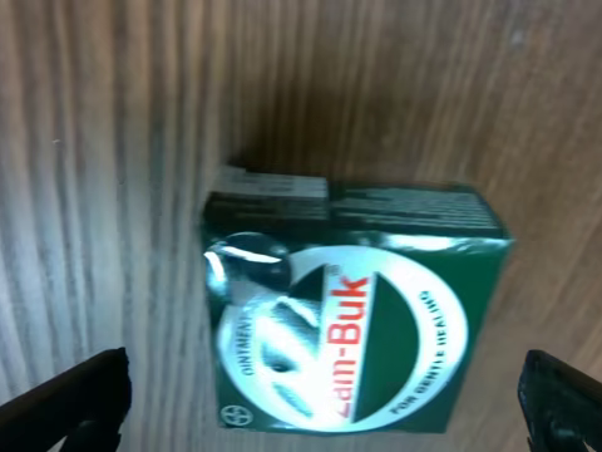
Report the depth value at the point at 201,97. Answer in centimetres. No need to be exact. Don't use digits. Nine centimetres.
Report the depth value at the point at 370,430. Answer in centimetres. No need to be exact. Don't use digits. Ten centimetres.
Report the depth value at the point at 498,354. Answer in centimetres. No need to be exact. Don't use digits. Thirteen centimetres.
